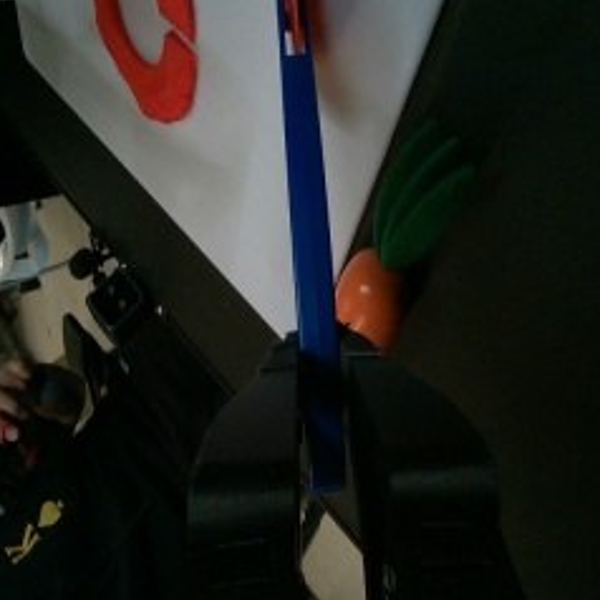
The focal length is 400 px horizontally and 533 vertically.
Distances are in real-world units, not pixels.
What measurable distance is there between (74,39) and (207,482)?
1.177 feet

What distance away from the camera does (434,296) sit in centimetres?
20.8

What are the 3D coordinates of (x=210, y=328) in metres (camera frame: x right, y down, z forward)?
(-0.081, 0.020, 0.359)

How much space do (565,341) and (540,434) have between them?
1.72 inches

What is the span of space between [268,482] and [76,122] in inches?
15.84

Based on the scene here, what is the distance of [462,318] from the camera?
0.202 meters

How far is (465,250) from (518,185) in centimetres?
3.3

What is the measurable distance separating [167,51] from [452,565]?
0.268 meters

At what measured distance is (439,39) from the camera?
0.538 ft

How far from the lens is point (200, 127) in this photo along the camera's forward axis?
10.73 inches

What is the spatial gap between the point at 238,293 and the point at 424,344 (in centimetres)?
15.3

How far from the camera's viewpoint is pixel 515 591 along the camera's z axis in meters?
0.065

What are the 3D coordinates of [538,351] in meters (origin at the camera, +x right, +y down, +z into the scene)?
(0.112, 0.018, 0.185)

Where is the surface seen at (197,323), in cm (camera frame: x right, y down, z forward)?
(-9.5, 1.7, 37.0)

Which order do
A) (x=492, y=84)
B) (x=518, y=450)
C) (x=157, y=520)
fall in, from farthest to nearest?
(x=157, y=520) → (x=518, y=450) → (x=492, y=84)

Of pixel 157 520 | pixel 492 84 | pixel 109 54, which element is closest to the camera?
pixel 492 84

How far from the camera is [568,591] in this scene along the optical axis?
0.718 ft

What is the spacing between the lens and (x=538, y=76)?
14.9 centimetres

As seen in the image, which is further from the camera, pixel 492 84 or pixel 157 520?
pixel 157 520

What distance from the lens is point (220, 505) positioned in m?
0.071

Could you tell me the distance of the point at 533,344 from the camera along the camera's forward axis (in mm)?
185

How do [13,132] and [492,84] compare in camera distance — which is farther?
[13,132]

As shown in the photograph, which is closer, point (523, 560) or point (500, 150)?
point (500, 150)
